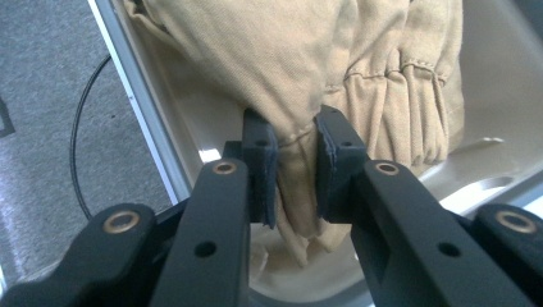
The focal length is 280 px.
3D distance between the spot at x=437, y=120 and the spot at x=190, y=14:
10.8 centimetres.
more distant: the spot at x=135, y=138 or the spot at x=254, y=219:
The spot at x=135, y=138.
the spot at x=190, y=14 compared to the spot at x=368, y=39, nearer:
The spot at x=190, y=14.
distance between the spot at x=368, y=39 and the spot at x=87, y=255:
11.8 centimetres.
lens-to-spot at x=437, y=120 distance:
12.1 centimetres.
depth at the spot at x=300, y=23:
9.2 centimetres.
the spot at x=87, y=255 depth estimate:
5.1 centimetres.
